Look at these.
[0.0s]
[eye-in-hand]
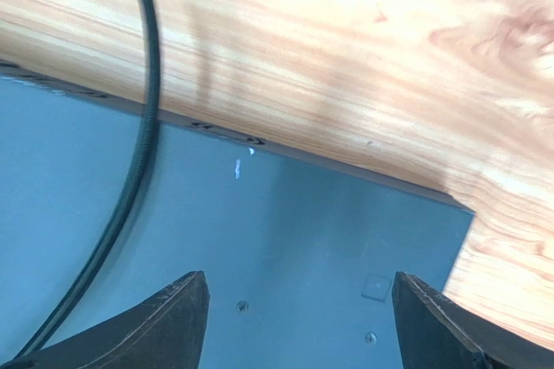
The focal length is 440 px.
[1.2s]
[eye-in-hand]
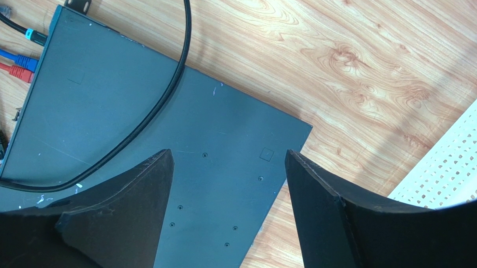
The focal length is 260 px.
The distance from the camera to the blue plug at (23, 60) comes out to 268 mm.
